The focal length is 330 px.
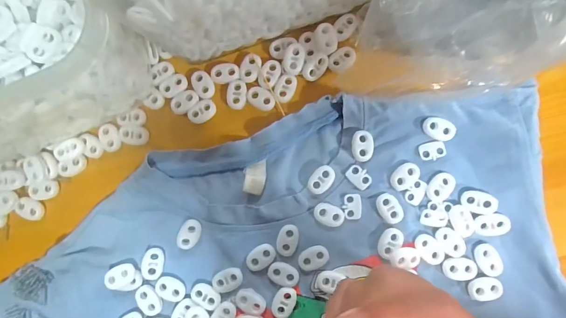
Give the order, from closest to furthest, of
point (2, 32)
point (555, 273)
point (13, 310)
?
1. point (2, 32)
2. point (555, 273)
3. point (13, 310)

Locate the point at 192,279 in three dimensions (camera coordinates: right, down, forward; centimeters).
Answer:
(-6.7, 8.9, 24.4)

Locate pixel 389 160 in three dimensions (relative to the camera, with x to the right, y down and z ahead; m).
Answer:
(0.078, 0.001, 0.240)

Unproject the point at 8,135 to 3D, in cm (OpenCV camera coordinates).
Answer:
(-17.3, -1.5, 20.8)

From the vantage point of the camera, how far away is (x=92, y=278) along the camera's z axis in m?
0.244

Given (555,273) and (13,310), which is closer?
(555,273)

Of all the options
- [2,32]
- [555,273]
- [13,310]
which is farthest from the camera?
[13,310]

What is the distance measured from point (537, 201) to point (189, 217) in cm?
24.4

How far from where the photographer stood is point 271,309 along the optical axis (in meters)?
0.234

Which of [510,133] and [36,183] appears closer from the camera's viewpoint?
[510,133]

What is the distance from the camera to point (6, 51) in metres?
0.198

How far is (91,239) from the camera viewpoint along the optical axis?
243mm

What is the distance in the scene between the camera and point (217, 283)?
9.34 inches

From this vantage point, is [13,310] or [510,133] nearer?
[510,133]

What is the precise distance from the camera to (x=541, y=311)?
0.227 m

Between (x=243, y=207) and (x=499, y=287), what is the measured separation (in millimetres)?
186

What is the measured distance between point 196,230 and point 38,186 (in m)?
0.125

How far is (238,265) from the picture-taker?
24.2 centimetres

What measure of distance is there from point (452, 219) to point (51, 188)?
0.296 m

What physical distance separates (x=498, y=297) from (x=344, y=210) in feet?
0.393

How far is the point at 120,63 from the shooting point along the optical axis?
209mm

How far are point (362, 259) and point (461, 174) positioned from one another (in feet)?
0.307

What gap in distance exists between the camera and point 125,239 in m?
0.245
